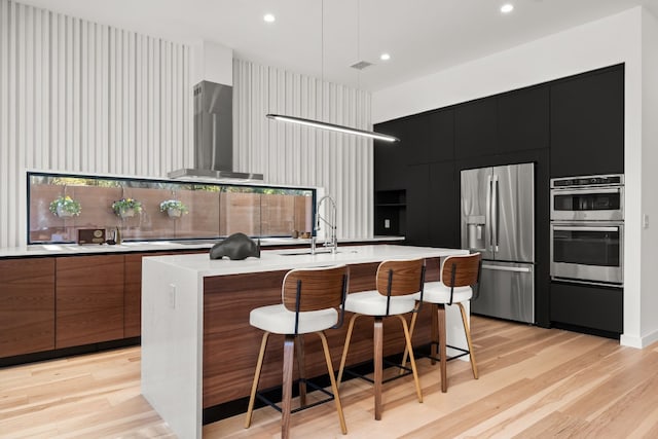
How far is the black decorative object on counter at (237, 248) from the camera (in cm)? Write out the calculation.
Endpoints: (209, 251), (260, 250)
Physical span: about 31.9 cm
Apparent span = sqrt((260 - 209)^2 + (251 - 250)^2) = 51 px
Focal length: about 440 px
Depth = focal length * physical span / apparent span = 440 * 31.9 / 51 = 275.2 cm
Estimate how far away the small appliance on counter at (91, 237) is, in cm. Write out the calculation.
Endpoints: (77, 236), (105, 236)
Physical span: about 27.4 cm
Apparent span = 105 - 77 = 28 px
Depth = focal length * physical span / apparent span = 440 * 27.4 / 28 = 430.6 cm
